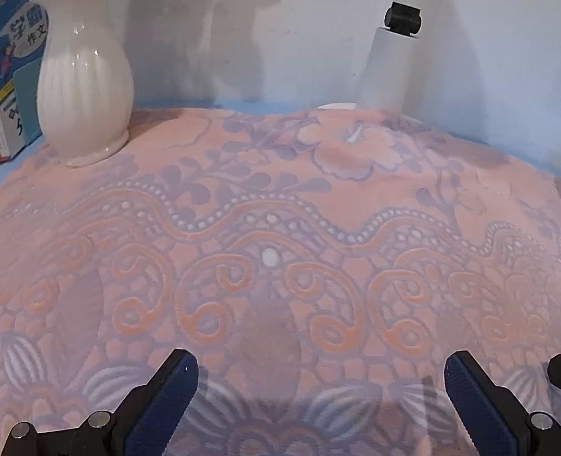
Given the spot at (346, 124) and the spot at (88, 167), return the one farther from the camera.

spot at (346, 124)

So how far is the spot at (331, 412) from the spot at (171, 243)? Answer in centimeters. A rough figure will do.

12

camera to the spot at (243, 69) distance pls
Answer in centimeters. A rough figure will do.

36

